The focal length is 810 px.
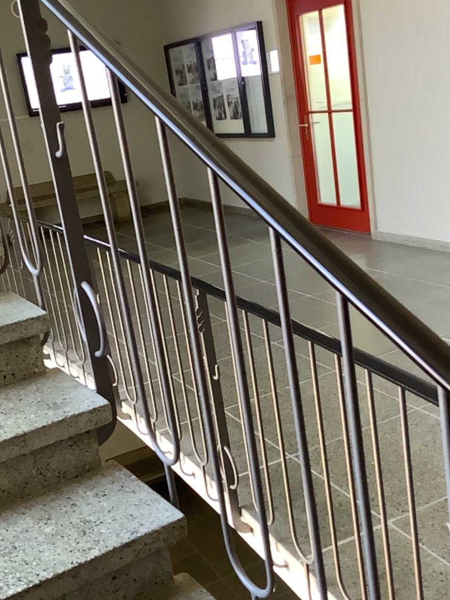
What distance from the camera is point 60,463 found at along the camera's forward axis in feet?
5.87

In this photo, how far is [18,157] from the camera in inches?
77.9

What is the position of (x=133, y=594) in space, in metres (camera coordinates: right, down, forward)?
(-0.18, 0.58, 1.60)

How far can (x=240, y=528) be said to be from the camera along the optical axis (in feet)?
10.1

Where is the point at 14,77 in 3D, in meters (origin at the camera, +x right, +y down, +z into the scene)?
(-0.48, -0.51, 1.87)

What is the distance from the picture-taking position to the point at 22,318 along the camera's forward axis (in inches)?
78.6

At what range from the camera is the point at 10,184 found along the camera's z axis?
2.08 meters

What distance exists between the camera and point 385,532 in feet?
6.63

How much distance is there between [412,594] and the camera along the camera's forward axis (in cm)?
198

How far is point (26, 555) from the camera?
153 centimetres

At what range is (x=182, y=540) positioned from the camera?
1.61 meters
